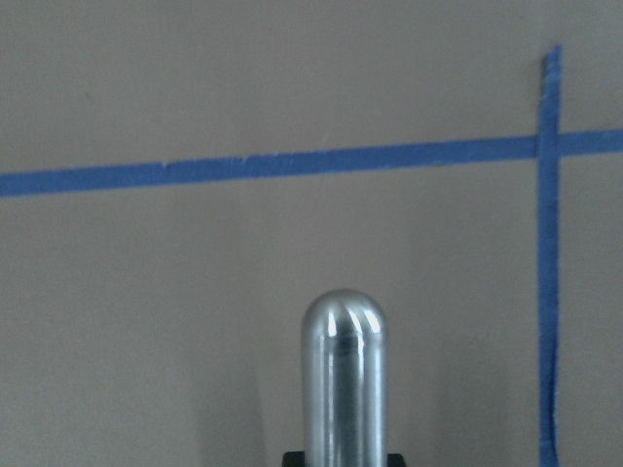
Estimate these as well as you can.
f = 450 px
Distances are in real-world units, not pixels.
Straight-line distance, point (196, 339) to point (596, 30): 22.1cm.
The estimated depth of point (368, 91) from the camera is 19.5cm.
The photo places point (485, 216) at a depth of 20.3cm.
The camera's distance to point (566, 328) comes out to 20.9cm.
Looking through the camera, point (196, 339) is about 20.4cm away.
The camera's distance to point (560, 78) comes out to 19.7cm.
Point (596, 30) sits 19.4cm from the camera.
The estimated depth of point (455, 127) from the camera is 19.8cm.
